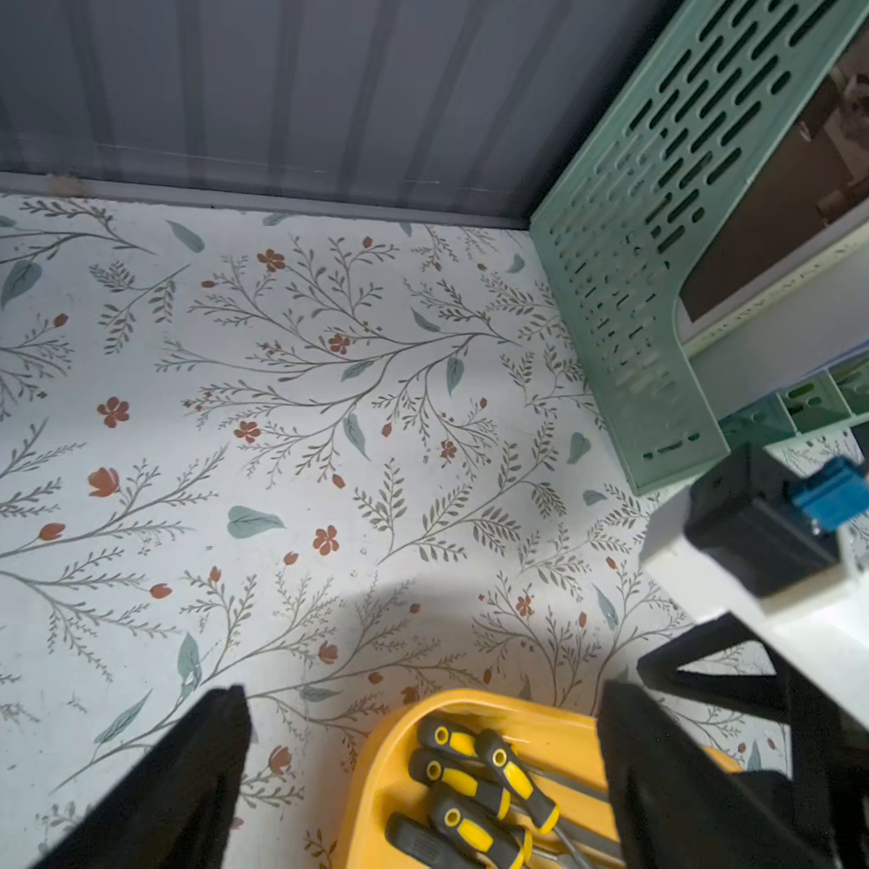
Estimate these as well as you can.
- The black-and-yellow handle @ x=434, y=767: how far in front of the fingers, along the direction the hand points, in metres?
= 0.097
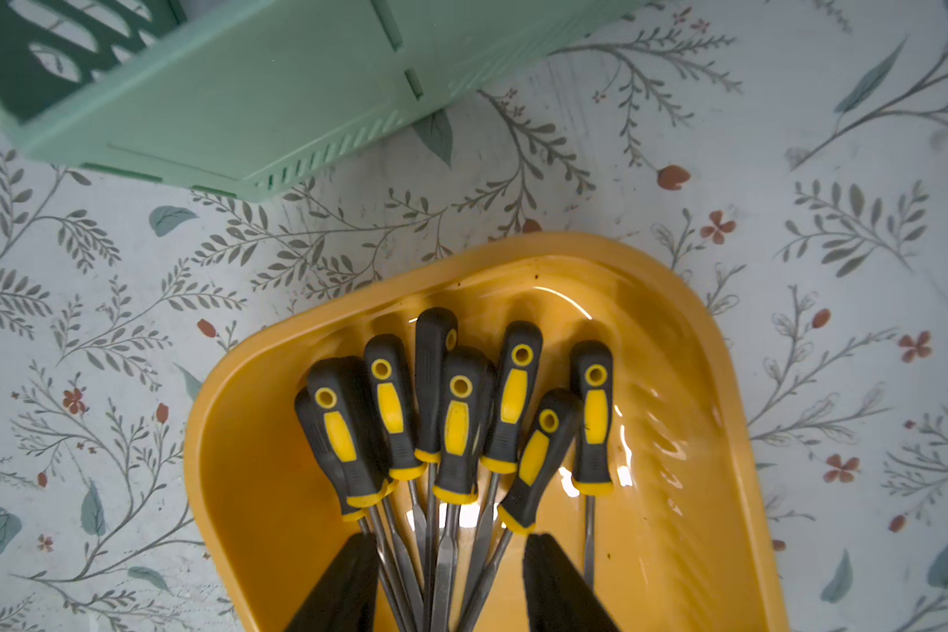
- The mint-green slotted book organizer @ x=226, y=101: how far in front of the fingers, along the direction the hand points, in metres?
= 0.047
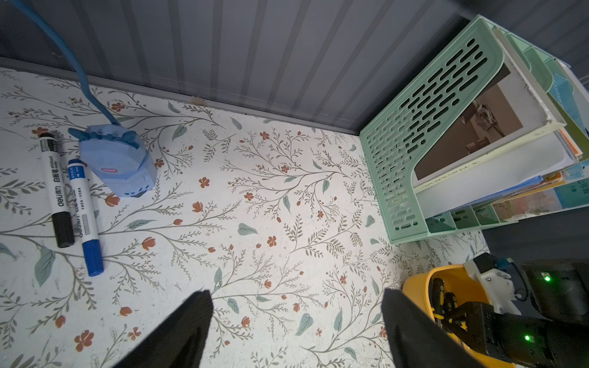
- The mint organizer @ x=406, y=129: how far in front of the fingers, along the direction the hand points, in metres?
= 0.332
